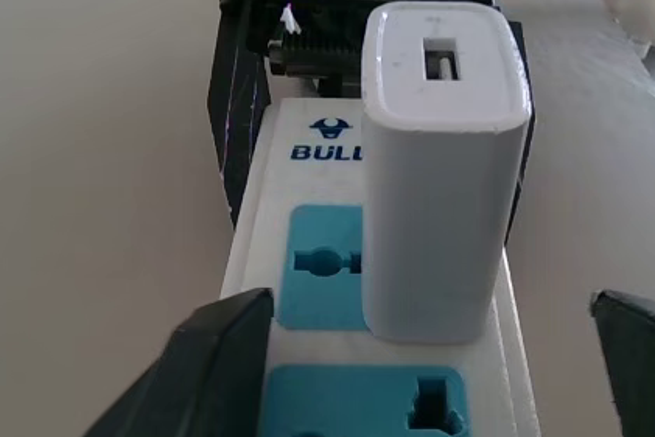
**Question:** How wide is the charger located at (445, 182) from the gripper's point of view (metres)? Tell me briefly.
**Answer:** Looks like 0.022m.

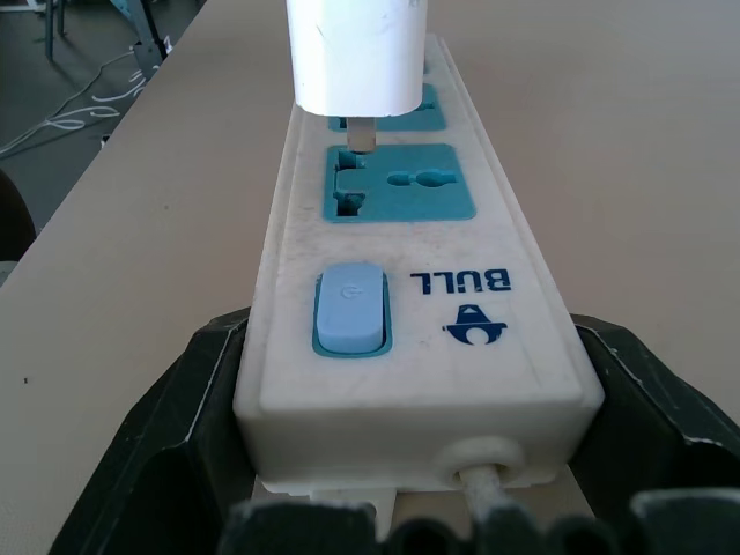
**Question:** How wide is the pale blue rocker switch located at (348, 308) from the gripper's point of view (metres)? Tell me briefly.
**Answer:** Looks like 0.011m.

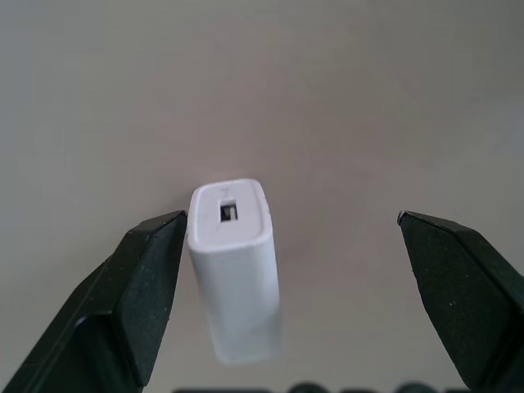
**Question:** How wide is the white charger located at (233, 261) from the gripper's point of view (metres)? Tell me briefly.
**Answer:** Looks like 0.022m.

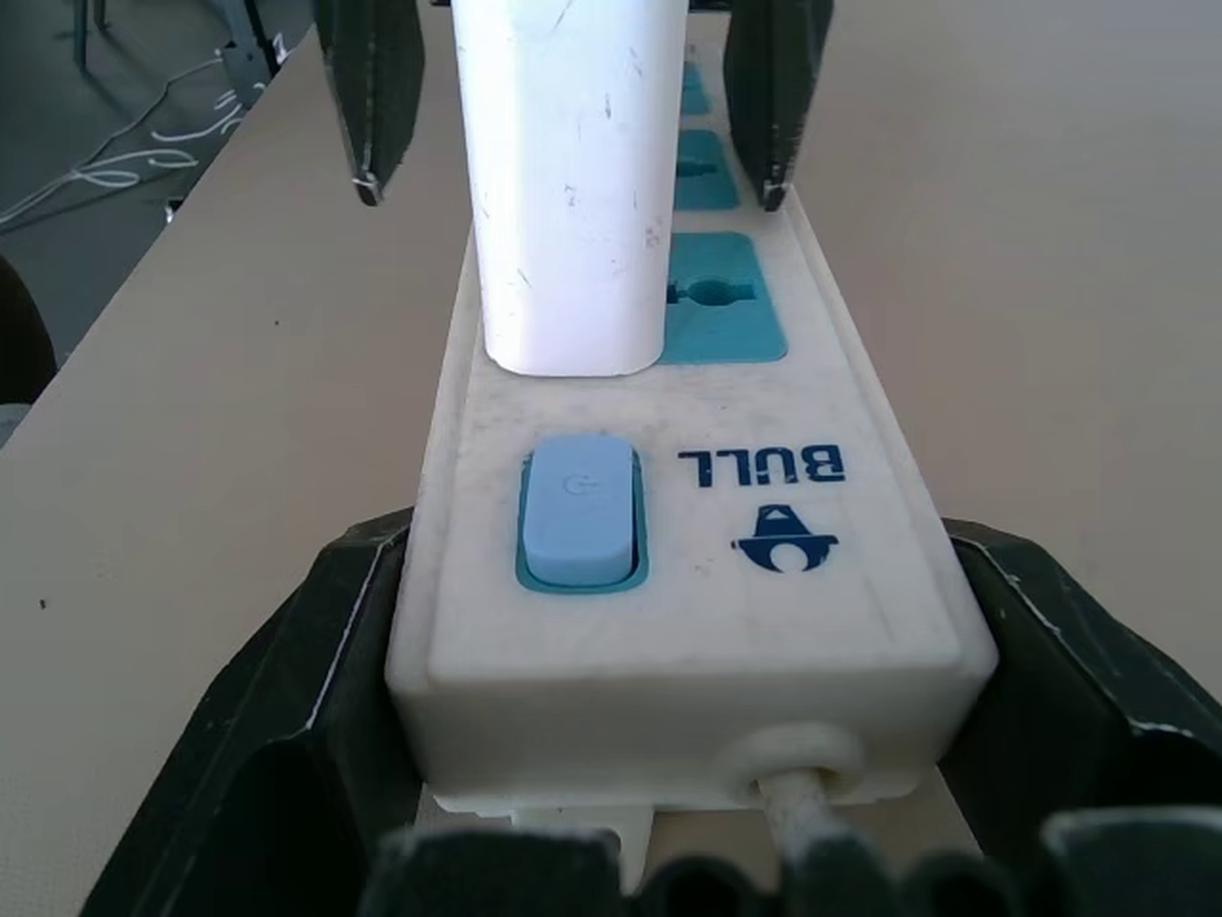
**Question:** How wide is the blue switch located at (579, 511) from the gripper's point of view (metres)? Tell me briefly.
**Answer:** Looks like 0.012m.

